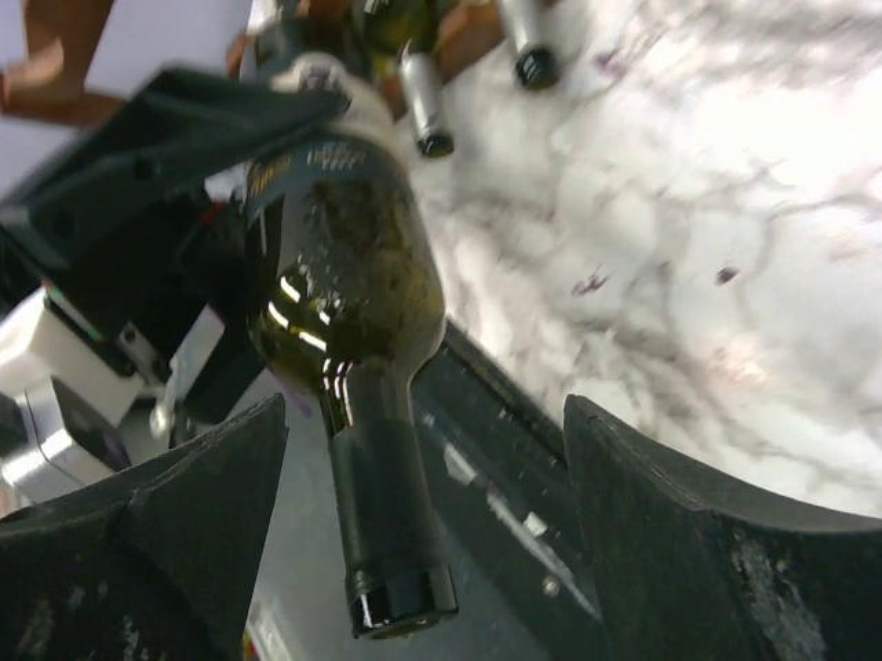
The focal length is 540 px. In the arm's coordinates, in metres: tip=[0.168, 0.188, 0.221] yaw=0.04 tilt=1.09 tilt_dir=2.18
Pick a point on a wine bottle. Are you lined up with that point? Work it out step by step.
Wine bottle: at (345, 285)
Spot straight below the gripper: (711, 358)
Offset right in the image ≈ -0.037 m
Offset up in the image ≈ 0.035 m
Image right, in the arm's axes = (cos(yaw), sin(yaw)) = (cos(0.04), sin(0.04)) = (0.999, 0.040)
Image up, in the arm's axes = (-sin(yaw), cos(yaw)) = (-0.040, 0.999)
Move = offset right · image right + offset up · image up = -0.037 · (0.999, 0.040) + 0.035 · (-0.040, 0.999) = (-0.038, 0.033) m
Goal = tip + move = (0.168, 0.188) + (-0.038, 0.033) = (0.130, 0.221) m
Length of the move = √((-0.038)² + 0.033²) = 0.050 m
Lined up (within 0.02 m)? 0.050 ≥ 0.02, so no
